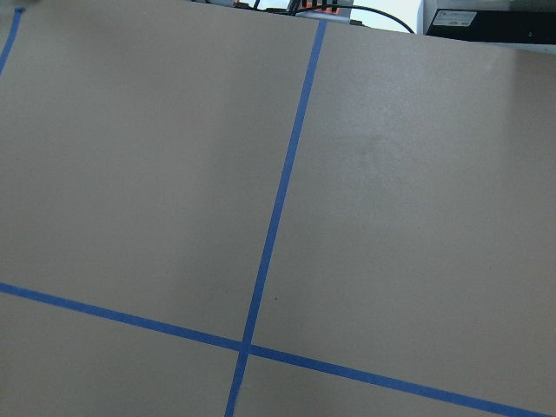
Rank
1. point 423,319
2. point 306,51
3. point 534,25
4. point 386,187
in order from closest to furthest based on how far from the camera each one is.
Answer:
1. point 423,319
2. point 386,187
3. point 306,51
4. point 534,25

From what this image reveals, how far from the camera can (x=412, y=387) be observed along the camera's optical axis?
1.339 feet

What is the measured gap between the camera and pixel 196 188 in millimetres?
469

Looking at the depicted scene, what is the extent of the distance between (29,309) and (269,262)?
0.914ft

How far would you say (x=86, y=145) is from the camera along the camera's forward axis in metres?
0.491

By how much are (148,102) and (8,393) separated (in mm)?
367

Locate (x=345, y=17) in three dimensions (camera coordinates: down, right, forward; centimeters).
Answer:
(-26.1, 9.2, 55.1)

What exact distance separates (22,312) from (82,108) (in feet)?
0.829

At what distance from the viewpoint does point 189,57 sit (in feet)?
1.658

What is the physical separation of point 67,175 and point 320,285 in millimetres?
329

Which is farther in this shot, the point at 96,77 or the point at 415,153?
the point at 96,77

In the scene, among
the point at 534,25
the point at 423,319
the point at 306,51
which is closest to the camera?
the point at 423,319

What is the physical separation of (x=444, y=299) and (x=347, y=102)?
0.246m

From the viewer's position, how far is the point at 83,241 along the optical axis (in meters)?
0.466

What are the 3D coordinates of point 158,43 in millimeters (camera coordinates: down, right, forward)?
(-209, -153, 513)

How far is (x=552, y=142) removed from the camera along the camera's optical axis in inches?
17.65

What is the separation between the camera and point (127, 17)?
1.719 ft

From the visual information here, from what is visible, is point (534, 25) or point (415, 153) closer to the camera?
point (415, 153)

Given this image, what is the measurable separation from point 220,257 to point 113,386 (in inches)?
6.99

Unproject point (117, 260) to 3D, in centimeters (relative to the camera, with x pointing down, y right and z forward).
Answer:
(6.1, -18.4, 45.9)

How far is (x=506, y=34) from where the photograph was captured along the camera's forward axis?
55.4 cm

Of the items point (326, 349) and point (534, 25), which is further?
point (534, 25)

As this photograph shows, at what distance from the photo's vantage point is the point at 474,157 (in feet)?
1.482
